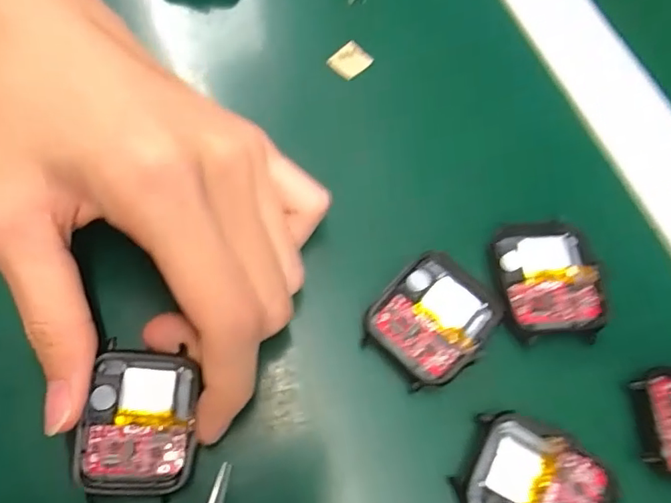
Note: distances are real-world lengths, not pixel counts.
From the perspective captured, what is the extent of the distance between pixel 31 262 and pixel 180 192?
0.054 meters

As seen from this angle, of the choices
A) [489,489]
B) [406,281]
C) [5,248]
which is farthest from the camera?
[406,281]

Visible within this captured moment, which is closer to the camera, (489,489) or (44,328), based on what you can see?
(44,328)

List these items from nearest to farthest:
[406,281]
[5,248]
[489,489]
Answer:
[5,248] < [489,489] < [406,281]

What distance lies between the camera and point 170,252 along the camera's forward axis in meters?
0.141

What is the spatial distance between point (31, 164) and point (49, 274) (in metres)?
0.034

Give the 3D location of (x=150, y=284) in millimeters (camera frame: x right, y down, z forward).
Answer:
(-70, 13, 195)

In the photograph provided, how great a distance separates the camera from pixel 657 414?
19.4 centimetres

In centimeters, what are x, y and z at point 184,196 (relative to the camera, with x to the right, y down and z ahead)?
(-4.1, -1.5, 14.1)

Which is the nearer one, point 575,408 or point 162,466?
point 162,466

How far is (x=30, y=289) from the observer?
153 mm

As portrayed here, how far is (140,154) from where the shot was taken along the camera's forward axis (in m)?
0.138

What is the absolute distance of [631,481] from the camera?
193 millimetres

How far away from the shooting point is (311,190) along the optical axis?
0.637 ft

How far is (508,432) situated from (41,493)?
0.517ft

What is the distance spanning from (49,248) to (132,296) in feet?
0.146

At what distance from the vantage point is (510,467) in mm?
181

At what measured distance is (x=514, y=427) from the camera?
0.609 feet

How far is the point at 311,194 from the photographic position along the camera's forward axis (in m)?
0.194

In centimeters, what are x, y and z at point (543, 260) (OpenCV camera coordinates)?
(8.0, 0.3, 21.4)

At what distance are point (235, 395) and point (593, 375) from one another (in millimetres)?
130

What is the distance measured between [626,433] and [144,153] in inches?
7.39
